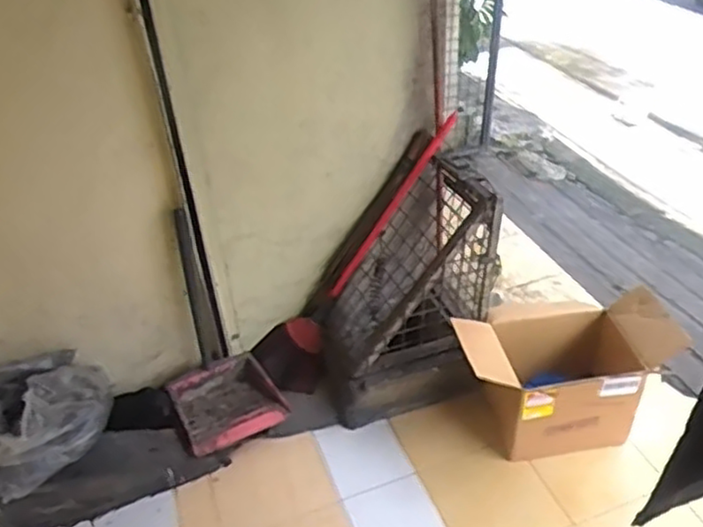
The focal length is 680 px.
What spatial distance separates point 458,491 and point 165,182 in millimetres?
1081

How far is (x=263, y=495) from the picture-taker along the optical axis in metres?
1.75

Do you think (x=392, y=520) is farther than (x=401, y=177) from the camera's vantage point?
No

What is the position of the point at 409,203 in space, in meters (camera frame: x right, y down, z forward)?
(0.169, -0.173, 1.963)

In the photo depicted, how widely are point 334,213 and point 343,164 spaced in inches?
5.85

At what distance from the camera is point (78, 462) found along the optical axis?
165.4 centimetres

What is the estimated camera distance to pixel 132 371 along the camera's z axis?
74.30 inches

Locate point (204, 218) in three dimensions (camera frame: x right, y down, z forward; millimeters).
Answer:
(-385, -118, 1824)

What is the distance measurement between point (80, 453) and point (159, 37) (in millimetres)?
977

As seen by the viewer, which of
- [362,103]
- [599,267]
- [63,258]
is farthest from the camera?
[599,267]

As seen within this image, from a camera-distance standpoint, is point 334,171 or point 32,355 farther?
point 334,171

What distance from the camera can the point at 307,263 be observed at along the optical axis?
2.04m

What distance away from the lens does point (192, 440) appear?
180.4 centimetres

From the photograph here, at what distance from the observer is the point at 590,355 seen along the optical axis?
6.589 feet

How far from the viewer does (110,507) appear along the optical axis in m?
1.71

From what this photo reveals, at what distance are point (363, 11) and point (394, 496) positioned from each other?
126.3 centimetres

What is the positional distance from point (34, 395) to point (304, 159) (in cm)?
88.1

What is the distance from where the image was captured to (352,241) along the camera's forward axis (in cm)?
202.3

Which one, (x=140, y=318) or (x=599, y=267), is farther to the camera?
(x=599, y=267)

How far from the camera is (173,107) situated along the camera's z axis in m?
1.66

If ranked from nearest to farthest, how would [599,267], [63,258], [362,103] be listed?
[63,258] → [362,103] → [599,267]

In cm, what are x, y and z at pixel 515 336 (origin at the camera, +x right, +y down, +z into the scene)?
(46.0, 20.4, 188.3)

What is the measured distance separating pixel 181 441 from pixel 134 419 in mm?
132
